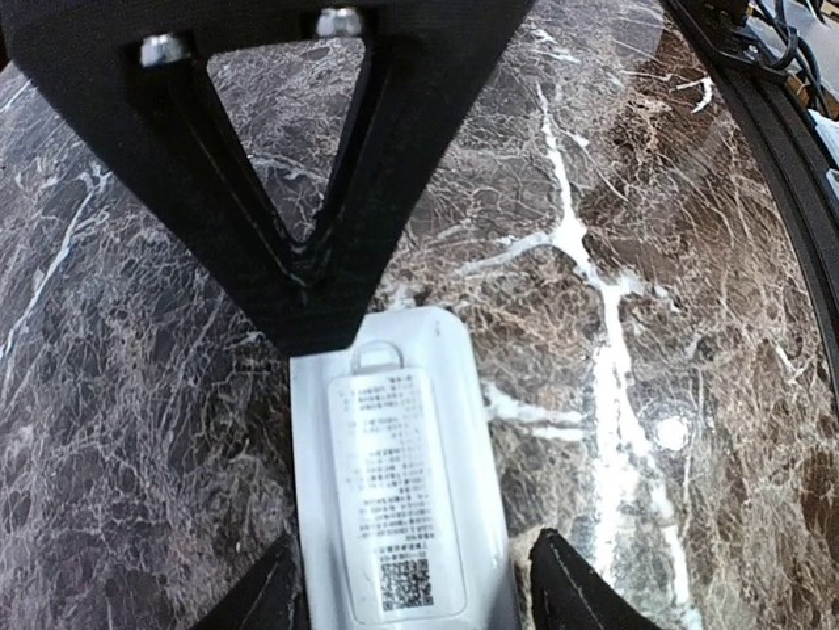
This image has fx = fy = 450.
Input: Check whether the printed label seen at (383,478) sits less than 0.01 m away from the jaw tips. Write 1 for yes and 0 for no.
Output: 0
